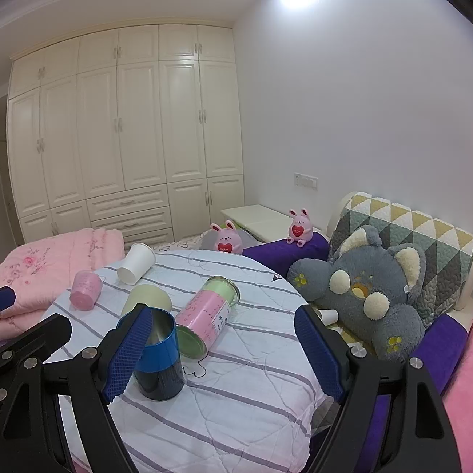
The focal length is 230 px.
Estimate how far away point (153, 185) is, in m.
1.940
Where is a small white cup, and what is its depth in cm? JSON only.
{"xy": [140, 258], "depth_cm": 49.3}
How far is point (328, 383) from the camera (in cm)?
7.1
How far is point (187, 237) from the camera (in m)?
2.243
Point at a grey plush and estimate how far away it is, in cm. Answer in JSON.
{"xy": [401, 329], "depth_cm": 46.5}
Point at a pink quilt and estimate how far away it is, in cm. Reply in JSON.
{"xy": [39, 270], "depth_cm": 88.1}
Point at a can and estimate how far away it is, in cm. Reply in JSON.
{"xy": [201, 321], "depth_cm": 29.0}
